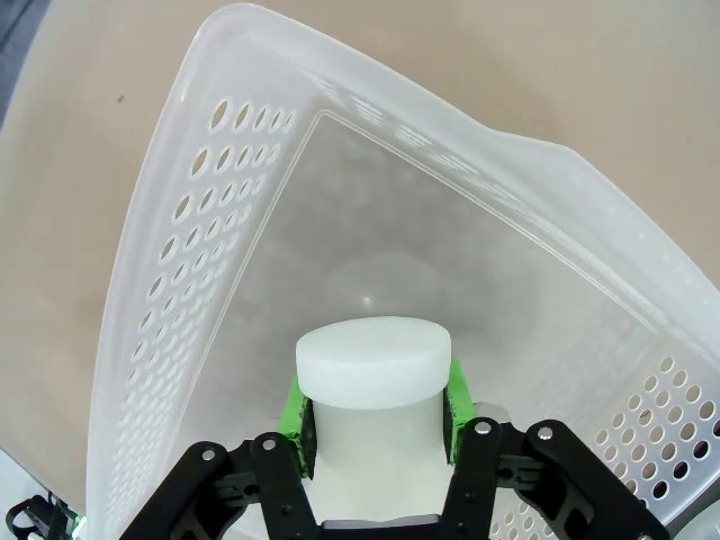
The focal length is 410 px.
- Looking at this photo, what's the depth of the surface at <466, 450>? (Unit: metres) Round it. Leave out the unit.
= 0.09
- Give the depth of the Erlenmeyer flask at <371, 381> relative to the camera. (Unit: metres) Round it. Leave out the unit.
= 0.11
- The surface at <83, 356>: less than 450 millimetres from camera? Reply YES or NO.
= YES
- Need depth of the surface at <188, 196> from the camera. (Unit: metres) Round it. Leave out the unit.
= 0.09
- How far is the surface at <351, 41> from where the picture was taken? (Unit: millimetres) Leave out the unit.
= 128
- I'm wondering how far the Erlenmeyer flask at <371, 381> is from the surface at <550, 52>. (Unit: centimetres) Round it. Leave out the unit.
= 13
